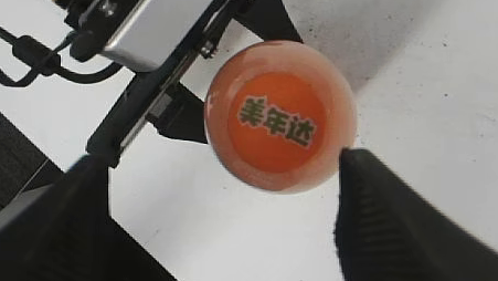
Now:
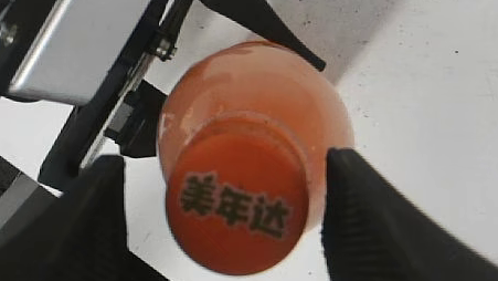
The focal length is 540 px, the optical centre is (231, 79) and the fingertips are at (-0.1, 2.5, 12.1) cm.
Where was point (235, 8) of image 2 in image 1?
[266, 27]
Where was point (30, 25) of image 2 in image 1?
[126, 4]
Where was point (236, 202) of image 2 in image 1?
[278, 119]
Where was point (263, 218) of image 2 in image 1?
[295, 131]
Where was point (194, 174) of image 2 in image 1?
[251, 97]
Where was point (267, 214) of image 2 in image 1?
[299, 128]
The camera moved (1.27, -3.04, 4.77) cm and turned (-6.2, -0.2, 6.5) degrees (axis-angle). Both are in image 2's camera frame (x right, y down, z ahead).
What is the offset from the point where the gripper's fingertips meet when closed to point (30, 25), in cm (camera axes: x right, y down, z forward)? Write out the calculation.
Same point in image 1: (126, 4)
Lens distortion: small
With the camera's turn undone = (126, 4) rotated by (6.2, 0.2, -6.5) degrees = (115, -44)
Shift in x = 115 − 30 = 85 px
Pixels from centre = 115 − 231 = -116 px
Depth = (focal length × move right − pixels from centre × move ahead) / shift = (540 × 1.27 − (-116) × 4.77) / 85 = (685.8 − (-553.32)) / 85 = 1239.12 / 85 = 14.6 cm
Right of the camera = (x − centre x) × depth / focal length = (30 − 231) × 14.6 / 540 = -5.4 cm
Down from the camera = (y − centre y) × depth / focal length = (25 − 79) × 14.6 / 540 = -1.5 cm
From the fingertips = (right, down, depth) − fingertips = (-5.4, -1.5, 14.6) − (-0.1, 2.5, 12.1) = (-5.3, -4.0, 2.5) cm
Between the fingers? no
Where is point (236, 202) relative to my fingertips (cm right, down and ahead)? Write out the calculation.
Same point in image 1: (278, 119)
Lens distortion: small
With the camera's turn undone = (278, 119) rotated by (6.2, 0.2, -6.5) degrees = (281, 55)
Shift in y = 55 − 202 = -147 px
Pixels from centre = 55 − 79 = -24 px
Depth = (focal length × move down − pixels from centre × move ahead) / shift = (540 × (-3.04) − (-24) × 4.77) / (-147) = (-1641.6 − (-114.48)) / (-147) = -1527.12 / (-147) = 10.4 cm
Right of the camera = (x − centre x) × depth / focal length = (236 − 231) × 10.4 / 540 = 0.1 cm
Down from the camera = (y − centre y) × depth / focal length = (202 − 79) × 10.4 / 540 = 2.4 cm
From the fingertips = (right, down, depth) − fingertips = (0.1, 2.4, 10.4) − (-0.1, 2.5, 12.1) = (0.2, -0.1, -1.7) cm
Between the fingers? yes
